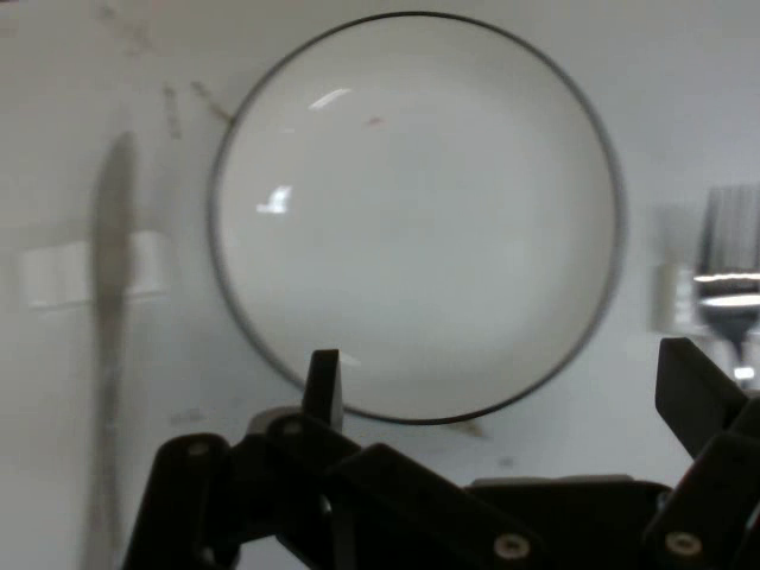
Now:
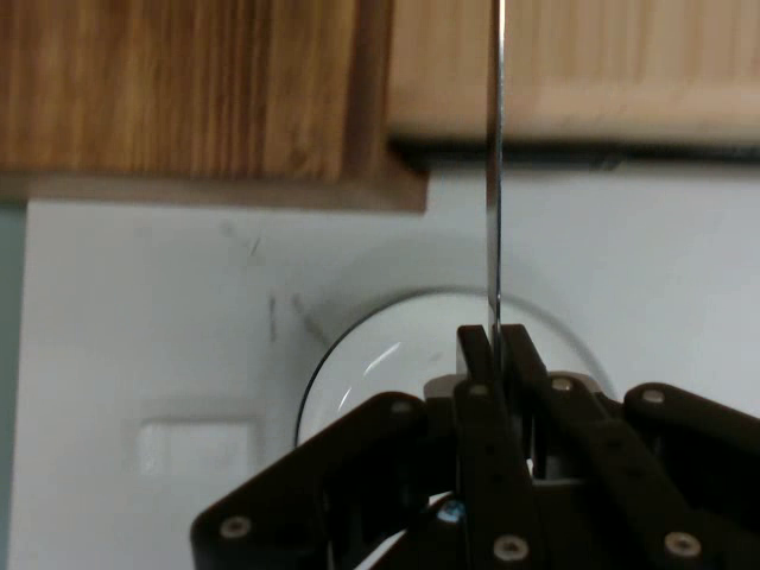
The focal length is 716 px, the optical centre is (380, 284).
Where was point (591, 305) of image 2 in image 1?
[550, 43]
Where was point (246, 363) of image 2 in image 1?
[142, 170]
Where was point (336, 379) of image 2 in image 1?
[252, 159]
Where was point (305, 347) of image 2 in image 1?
[214, 140]
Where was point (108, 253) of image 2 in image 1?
out of view
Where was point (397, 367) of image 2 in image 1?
[326, 143]
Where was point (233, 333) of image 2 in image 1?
[123, 135]
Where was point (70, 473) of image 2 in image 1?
out of view
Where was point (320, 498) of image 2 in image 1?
on the gripper
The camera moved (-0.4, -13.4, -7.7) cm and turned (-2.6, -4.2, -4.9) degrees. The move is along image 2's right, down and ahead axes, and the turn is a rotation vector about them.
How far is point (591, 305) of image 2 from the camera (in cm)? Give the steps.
Same point in image 1: (550, 43)
Lens distortion: small
Without the rotation = (550, 43) rotated by (2.6, 4.2, 4.9) degrees = (632, 19)
Parallax in y = 19 − 305 = -286 px
Pixels from centre = 19 − 284 = -265 px
Depth = (focal length × move down − pixels from centre × move ahead) ÷ parallax = (716 × (-13.4) − (-265) × (-7.7)) ÷ (-286) = (-9594.4 − 2040.5) ÷ (-286) = -11634.9 ÷ (-286) = 40.7 cm
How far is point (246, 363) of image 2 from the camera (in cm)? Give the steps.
Same point in image 1: (142, 170)
Lens distortion: small
Without the rotation = (142, 170) rotated by (2.6, 4.2, 4.9) degrees = (209, 122)
Parallax in y = 122 − 363 = -241 px
Pixels from centre = 122 − 284 = -162 px
Depth = (focal length × move down − pixels from centre × move ahead) ÷ parallax = (716 × (-13.4) − (-162) × (-7.7)) ÷ (-241) = (-9594.4 − 1247.4) ÷ (-241) = -10841.8 ÷ (-241) = 45.0 cm
